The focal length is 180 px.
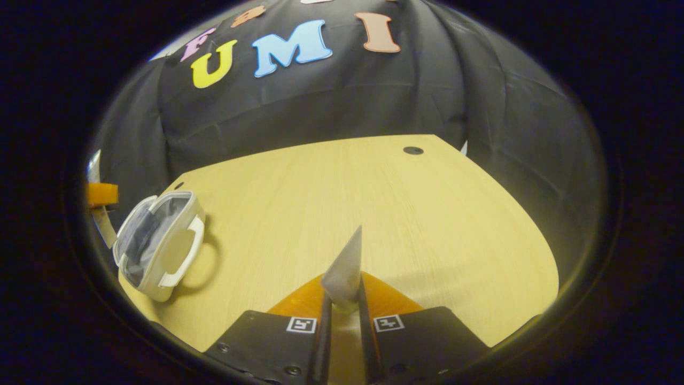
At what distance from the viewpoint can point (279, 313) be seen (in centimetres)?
8.2

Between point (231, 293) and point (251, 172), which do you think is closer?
point (231, 293)

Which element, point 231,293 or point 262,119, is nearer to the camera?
point 231,293

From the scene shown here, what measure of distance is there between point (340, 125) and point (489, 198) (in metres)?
0.623

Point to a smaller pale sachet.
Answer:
(344, 267)

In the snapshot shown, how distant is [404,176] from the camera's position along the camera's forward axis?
34.8 cm

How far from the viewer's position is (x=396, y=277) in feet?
0.600

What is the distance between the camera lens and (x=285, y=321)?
70 millimetres

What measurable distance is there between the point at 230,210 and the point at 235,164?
34.3cm

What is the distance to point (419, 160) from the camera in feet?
1.319

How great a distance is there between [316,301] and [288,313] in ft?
0.073

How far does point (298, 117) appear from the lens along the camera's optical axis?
636mm

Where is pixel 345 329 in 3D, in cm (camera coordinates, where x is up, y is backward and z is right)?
(-13.4, -13.5, 0.7)

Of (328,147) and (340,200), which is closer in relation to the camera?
(340,200)

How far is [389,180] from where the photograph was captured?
1.120 feet

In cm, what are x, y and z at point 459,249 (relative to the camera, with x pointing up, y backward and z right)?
(-6.2, -19.3, 16.5)

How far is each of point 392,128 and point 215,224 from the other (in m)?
0.738

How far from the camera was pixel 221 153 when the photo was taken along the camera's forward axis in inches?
29.32
